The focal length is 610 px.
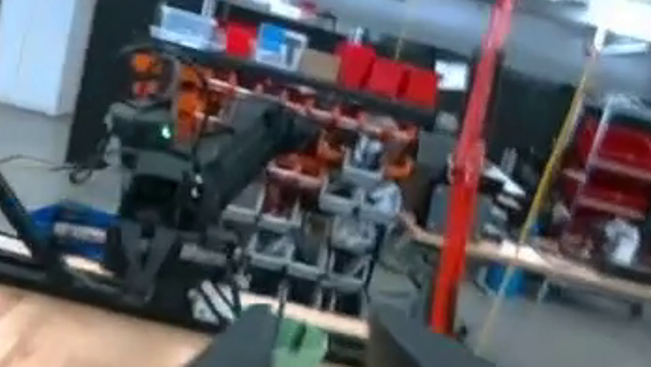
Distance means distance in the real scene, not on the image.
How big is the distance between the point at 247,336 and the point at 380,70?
2241 millimetres

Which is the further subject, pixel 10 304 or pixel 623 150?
pixel 623 150

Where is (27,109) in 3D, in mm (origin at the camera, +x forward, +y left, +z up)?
(4855, 2479, 618)

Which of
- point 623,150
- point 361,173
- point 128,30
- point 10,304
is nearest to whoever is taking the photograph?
point 10,304

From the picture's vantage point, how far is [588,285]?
2.350 meters

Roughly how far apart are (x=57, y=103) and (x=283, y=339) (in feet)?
15.732

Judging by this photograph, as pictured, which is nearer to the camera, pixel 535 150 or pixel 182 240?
pixel 182 240

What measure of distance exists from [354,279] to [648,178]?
2.979 meters

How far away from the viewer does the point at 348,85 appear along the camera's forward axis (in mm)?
2252

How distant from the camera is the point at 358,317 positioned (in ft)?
7.890

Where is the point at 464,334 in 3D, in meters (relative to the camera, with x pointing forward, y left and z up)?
(3.547, -0.789, -0.869)

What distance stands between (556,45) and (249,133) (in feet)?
14.627

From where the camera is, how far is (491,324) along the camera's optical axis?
3.818 m

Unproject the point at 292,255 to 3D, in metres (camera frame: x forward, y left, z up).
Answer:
(2.374, 0.134, -0.284)

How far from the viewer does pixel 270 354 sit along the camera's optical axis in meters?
0.085

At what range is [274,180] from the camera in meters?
2.395

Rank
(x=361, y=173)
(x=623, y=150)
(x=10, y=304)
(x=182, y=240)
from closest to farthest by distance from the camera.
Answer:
1. (x=182, y=240)
2. (x=10, y=304)
3. (x=361, y=173)
4. (x=623, y=150)

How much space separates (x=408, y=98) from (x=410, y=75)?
0.275ft

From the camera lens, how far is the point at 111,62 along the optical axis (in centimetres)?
384.7

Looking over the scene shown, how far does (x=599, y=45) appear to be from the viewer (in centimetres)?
476.4

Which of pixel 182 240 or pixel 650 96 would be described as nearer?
pixel 182 240

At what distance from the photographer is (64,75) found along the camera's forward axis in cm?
474.5

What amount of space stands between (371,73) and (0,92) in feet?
12.297
